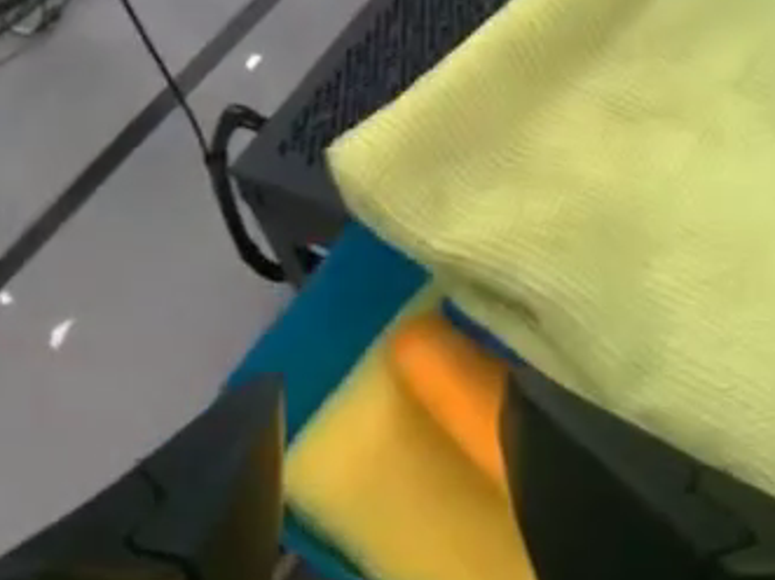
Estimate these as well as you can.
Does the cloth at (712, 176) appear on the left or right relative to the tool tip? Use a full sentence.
Relative to my fingers, the cloth at (712, 176) is on my right.
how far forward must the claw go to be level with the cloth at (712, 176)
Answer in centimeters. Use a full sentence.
Counting only the direction the gripper points, the cloth at (712, 176) is ahead of the jaw tips by 5 centimeters.
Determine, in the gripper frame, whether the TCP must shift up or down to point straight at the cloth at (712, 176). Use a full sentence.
To aim directly at the cloth at (712, 176), the end effector must shift, in its own frame, up.
